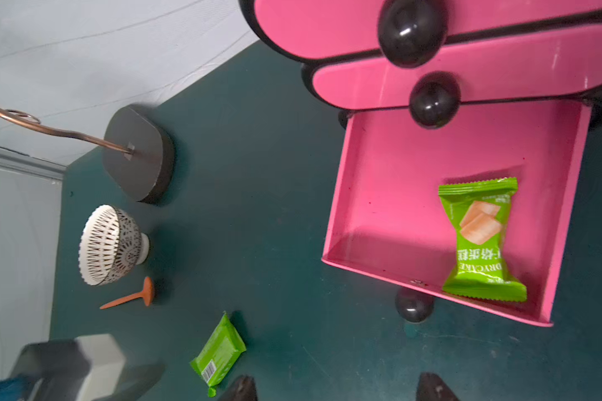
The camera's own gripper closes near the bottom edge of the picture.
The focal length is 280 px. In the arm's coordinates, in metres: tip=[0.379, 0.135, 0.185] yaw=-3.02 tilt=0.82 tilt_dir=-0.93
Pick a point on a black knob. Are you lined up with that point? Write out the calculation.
Black knob: at (411, 26)
Going straight down, the gripper lands at: (423, 339)
Gap right in the picture ≈ 0.032 m (measured parallel to the ground, though from here the point appears left of the landing spot)
Gap up in the picture ≈ 0.138 m
Picture right, in the arm's axes = (cos(yaw), sin(yaw)) = (cos(-3.02), sin(-3.02)) = (-0.993, -0.121)
Picture up, in the arm's axes = (-sin(yaw), cos(yaw)) = (0.121, -0.993)
Move = gap right × picture right + gap up × picture up = 0.032 × (-0.993, -0.121) + 0.138 × (0.121, -0.993) = (-0.015, -0.141) m
New position = tip + move = (0.379, 0.135) + (-0.015, -0.141) = (0.364, -0.006) m
Distance to move = √((-0.015)² + (-0.141)²) = 0.142 m
Lined up (within 0.02 m)? 0.142 ≥ 0.02, so no
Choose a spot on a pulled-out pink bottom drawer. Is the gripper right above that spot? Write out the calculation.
Pulled-out pink bottom drawer: at (392, 238)
Going straight down, the gripper lands at: (423, 339)
Gap right in the picture ≈ -0.022 m
Gap up in the picture ≈ 0.085 m
Picture right, in the arm's axes = (cos(yaw), sin(yaw)) = (cos(-3.02), sin(-3.02)) = (-0.993, -0.121)
Picture up, in the arm's axes = (-sin(yaw), cos(yaw)) = (0.121, -0.993)
Move = gap right × picture right + gap up × picture up = -0.022 × (-0.993, -0.121) + 0.085 × (0.121, -0.993) = (0.032, -0.082) m
New position = tip + move = (0.379, 0.135) + (0.032, -0.082) = (0.411, 0.053) m
Distance to move = √(0.032² + (-0.082)²) = 0.088 m
Lined up (within 0.02 m)? 0.088 ≥ 0.02, so no
